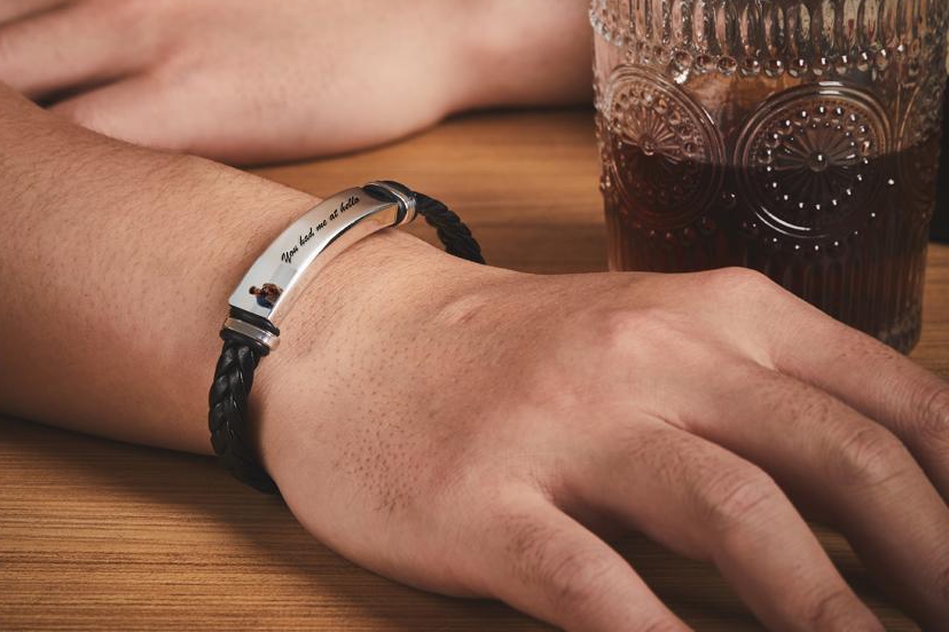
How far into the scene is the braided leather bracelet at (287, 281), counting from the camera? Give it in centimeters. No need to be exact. 41
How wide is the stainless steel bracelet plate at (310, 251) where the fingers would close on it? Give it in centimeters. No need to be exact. 1
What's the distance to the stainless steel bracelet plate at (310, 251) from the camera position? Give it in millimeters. 418
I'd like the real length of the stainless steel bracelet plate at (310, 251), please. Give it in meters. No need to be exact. 0.04
